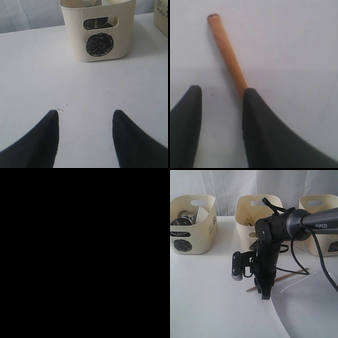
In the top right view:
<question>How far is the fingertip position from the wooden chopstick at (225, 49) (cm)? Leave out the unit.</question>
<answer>3.6</answer>
